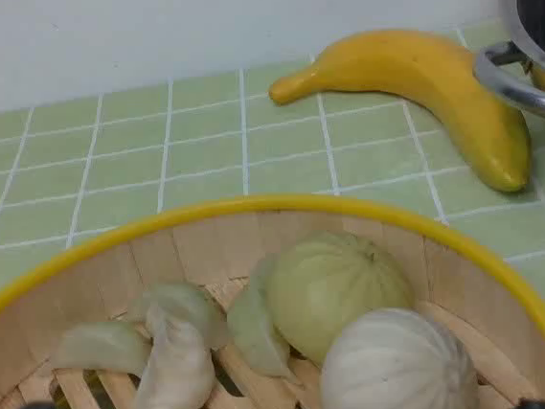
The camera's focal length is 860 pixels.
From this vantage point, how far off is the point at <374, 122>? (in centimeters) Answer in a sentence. From where the picture was taken, the point at <374, 122> is about 47.7cm away.
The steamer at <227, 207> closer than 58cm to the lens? Yes
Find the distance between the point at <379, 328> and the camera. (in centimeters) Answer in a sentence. The point at <379, 328> has a depth from the camera of 26.6cm.
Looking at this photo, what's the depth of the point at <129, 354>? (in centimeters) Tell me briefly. The point at <129, 354> appears at a camera distance of 35.2cm.
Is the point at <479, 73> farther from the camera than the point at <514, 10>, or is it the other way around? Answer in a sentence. Of the point at <479, 73> and the point at <514, 10>, the one sitting further away is the point at <514, 10>.
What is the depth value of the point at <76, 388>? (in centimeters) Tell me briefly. The point at <76, 388> lies at roughly 34.6cm from the camera.
